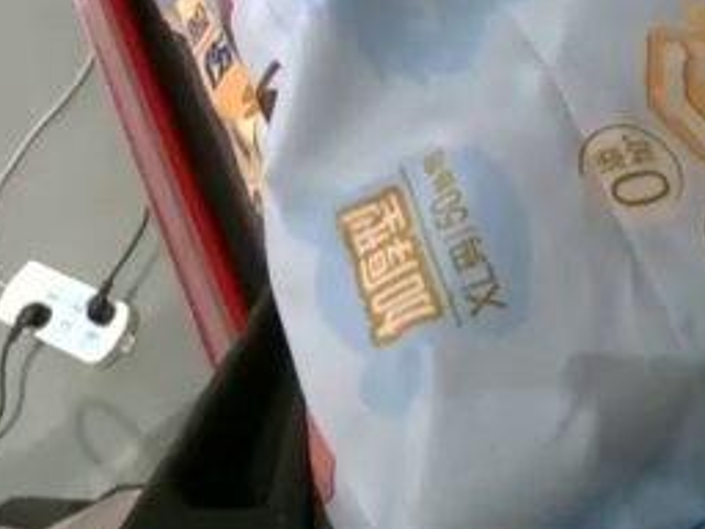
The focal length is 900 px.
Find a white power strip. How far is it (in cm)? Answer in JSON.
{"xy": [86, 340], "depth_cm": 120.2}
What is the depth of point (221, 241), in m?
0.235
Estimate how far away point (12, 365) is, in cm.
121.3
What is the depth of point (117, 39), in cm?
25.5
